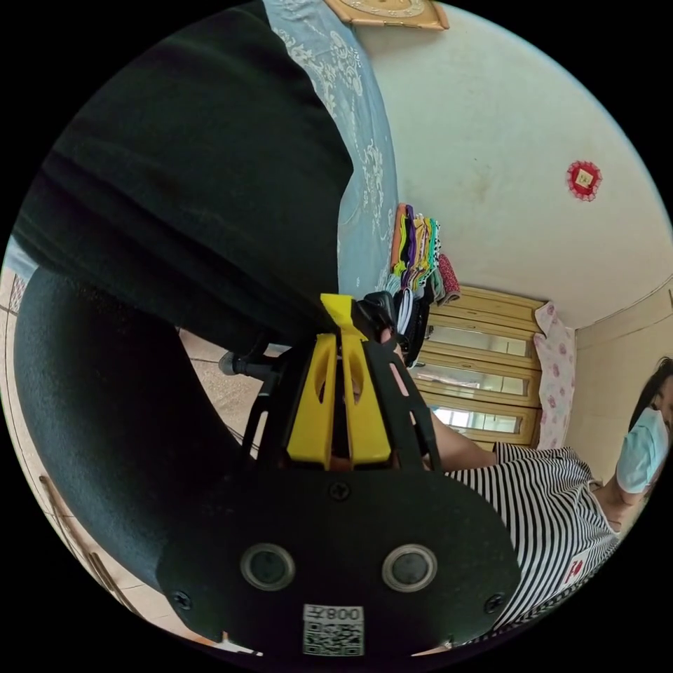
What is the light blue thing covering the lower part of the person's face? It is a face mask.
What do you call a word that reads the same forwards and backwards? A palindrome
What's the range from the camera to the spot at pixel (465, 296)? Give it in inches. Approximately 71.6 inches.
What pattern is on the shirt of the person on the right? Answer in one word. Stripes
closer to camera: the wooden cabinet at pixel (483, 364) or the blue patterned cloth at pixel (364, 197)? The blue patterned cloth.
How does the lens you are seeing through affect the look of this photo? The wide fisheye lens makes the view circular and bends straight lines, with black corners around it.
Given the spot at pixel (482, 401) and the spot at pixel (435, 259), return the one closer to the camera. Should be the spot at pixel (435, 259).
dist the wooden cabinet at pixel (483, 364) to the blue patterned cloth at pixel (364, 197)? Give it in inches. That's roughly 78.7 inches.
